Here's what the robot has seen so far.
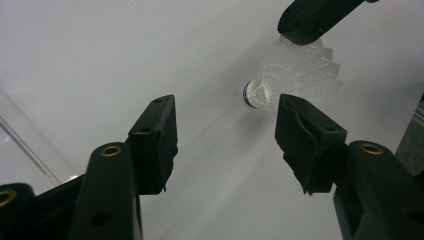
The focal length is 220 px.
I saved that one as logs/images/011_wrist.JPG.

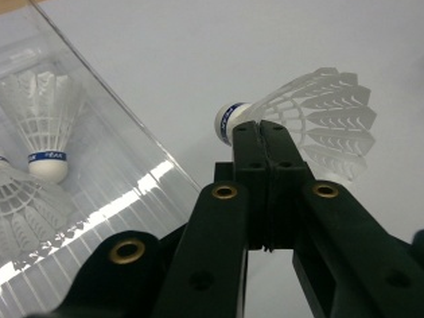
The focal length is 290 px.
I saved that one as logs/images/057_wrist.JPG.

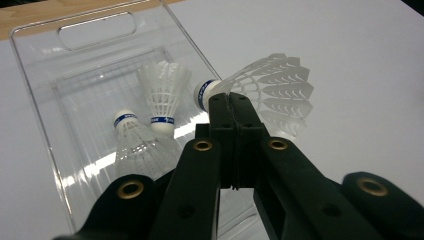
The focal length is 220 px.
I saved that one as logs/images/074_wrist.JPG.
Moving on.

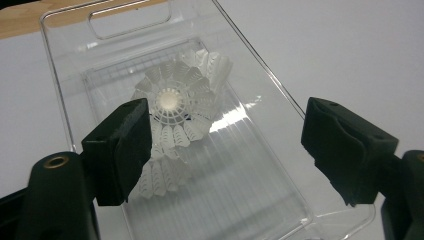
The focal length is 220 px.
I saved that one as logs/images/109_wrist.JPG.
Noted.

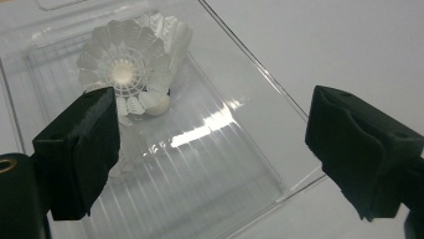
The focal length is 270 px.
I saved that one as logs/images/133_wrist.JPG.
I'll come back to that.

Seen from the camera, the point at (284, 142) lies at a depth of twenty-five centimetres.
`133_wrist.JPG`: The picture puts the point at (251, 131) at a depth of twenty-five centimetres.
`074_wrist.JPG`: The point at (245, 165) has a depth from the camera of nine centimetres.
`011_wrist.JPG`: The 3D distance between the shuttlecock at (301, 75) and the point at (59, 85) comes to twenty-three centimetres.
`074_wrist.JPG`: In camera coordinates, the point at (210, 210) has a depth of five centimetres.
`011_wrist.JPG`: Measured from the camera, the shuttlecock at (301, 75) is sixteen centimetres away.
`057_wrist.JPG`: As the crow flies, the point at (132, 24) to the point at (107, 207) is twenty-three centimetres.
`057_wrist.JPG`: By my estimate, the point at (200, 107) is thirty centimetres from the camera.
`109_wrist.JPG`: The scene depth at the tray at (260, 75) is twenty-seven centimetres.
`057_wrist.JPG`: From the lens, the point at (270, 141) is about ten centimetres away.
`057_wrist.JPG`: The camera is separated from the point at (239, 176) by nine centimetres.
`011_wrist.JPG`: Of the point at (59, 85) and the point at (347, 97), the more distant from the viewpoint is the point at (347, 97).
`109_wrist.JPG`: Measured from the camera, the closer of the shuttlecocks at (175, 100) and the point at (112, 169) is the point at (112, 169).
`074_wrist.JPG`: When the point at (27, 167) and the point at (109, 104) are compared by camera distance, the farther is the point at (109, 104).
